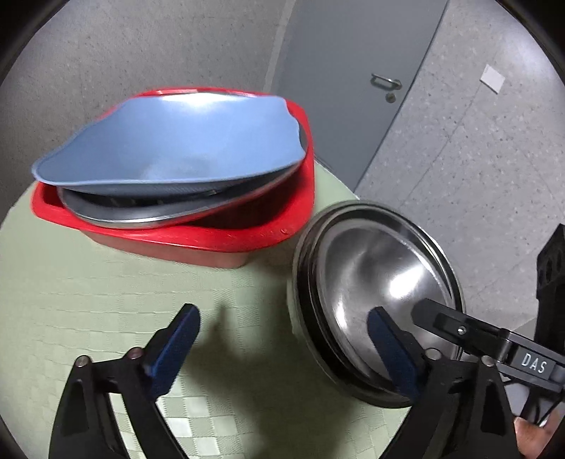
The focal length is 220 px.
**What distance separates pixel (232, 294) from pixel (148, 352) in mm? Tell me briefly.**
About 107 mm.

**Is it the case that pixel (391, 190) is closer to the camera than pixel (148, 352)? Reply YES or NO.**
NO.

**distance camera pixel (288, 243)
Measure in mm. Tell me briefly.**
I'd say 203 mm.

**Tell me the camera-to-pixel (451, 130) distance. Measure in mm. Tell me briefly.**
Pixel (451, 130) sits about 546 mm away.

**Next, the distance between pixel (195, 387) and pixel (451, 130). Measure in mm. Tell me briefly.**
roughly 956 mm

